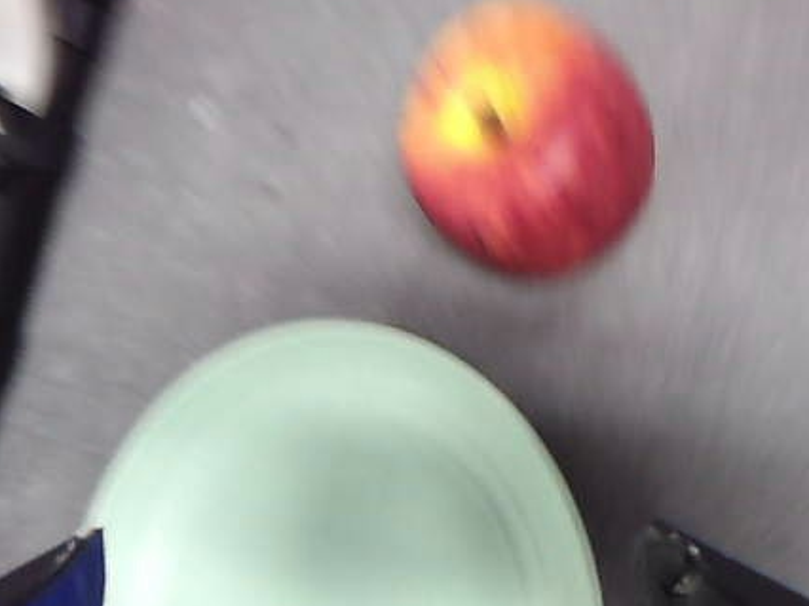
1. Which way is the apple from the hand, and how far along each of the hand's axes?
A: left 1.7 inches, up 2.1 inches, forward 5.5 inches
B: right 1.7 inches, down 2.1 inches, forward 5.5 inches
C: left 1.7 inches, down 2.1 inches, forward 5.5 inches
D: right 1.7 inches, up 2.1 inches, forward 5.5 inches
D
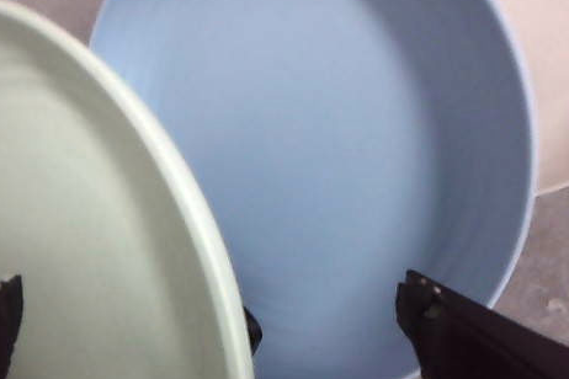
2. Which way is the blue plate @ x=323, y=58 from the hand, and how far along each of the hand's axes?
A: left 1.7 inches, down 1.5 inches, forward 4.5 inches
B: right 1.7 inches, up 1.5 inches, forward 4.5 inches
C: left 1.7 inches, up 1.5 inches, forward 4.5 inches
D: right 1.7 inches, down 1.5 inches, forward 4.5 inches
B
